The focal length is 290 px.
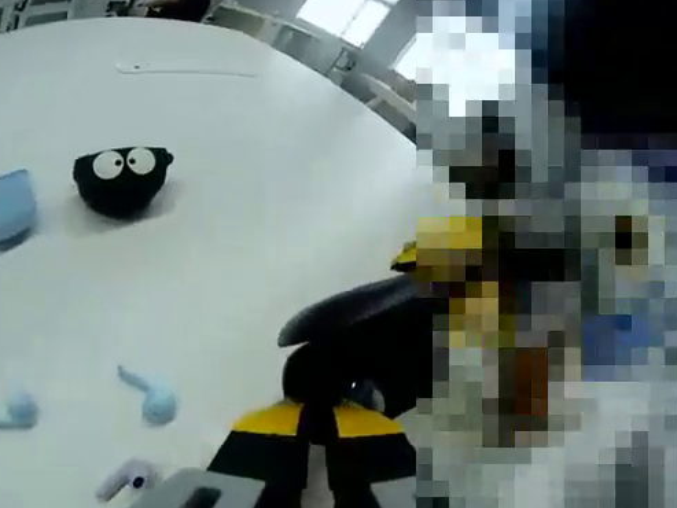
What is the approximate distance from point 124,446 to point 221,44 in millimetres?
878

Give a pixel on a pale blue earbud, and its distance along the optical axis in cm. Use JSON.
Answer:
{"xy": [150, 397], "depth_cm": 10.6}

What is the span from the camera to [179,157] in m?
0.23

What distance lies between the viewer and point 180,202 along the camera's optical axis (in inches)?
7.78

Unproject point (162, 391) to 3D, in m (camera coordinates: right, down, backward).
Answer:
(-0.086, 0.068, -0.112)

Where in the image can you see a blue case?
[4, 206]

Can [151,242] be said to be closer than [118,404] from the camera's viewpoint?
No

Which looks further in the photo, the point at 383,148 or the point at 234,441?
the point at 383,148

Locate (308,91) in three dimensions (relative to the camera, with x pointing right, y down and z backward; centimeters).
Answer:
(-6.5, -38.9, -61.3)

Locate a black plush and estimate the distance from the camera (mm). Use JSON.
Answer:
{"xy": [122, 177], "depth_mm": 143}

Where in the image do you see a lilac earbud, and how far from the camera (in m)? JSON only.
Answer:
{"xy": [125, 478], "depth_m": 0.071}

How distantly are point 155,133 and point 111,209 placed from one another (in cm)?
12.5

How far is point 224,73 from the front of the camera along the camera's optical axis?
438mm

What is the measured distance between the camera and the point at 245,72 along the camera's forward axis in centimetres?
49.7

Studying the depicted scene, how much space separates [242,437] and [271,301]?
0.12m

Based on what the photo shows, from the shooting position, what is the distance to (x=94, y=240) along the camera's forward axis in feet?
0.45

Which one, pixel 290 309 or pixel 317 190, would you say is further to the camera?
pixel 317 190

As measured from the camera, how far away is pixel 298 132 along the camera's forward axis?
406mm

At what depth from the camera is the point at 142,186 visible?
0.514 feet

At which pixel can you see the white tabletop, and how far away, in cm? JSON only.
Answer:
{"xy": [254, 165], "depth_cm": 28.5}

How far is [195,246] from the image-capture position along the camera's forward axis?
0.18m

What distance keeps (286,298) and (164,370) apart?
98mm
